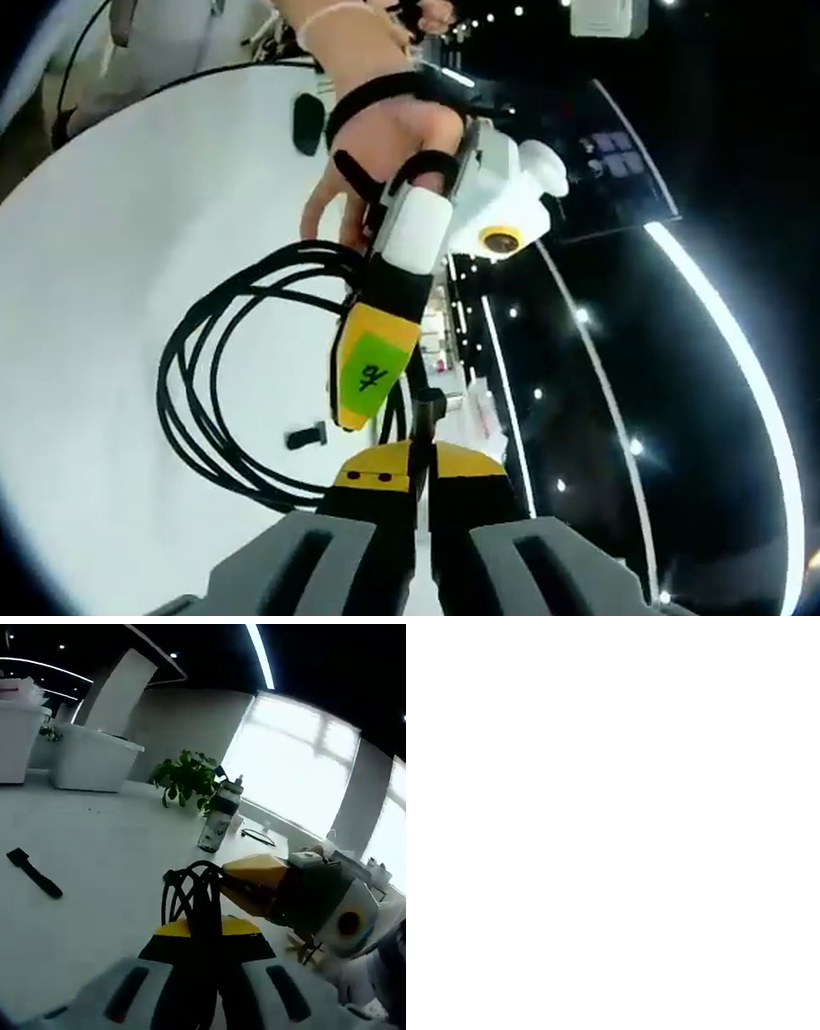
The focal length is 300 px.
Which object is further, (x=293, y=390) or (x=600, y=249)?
(x=600, y=249)

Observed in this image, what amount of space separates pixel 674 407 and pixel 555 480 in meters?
2.365

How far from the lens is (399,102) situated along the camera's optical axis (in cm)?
13.3

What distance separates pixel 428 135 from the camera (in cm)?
13.3

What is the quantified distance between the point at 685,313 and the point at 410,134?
2.627m

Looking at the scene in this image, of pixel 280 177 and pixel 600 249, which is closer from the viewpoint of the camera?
pixel 280 177

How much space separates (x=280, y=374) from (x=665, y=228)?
2.339m

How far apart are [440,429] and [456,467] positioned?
732 mm

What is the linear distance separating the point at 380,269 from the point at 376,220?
0.168ft

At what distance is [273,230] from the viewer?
0.289 m

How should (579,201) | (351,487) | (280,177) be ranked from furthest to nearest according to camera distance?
(579,201) > (280,177) > (351,487)

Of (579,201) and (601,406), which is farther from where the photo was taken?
(601,406)

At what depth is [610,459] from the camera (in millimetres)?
2440

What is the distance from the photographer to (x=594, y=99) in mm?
671

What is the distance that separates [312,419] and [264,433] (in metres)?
0.134

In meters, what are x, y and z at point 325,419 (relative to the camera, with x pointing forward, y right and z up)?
(0.419, -0.125, -0.164)

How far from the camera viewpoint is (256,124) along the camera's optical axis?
0.228 meters

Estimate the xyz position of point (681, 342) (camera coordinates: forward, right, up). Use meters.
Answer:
(1.696, 2.132, -0.308)

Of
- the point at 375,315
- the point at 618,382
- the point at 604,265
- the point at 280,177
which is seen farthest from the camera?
the point at 604,265

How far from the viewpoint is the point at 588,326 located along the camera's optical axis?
9.635 feet

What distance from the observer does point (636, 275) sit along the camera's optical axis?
2.269 metres

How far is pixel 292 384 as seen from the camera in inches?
12.28

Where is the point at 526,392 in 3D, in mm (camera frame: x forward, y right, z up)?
(4557, 1870, -1399)
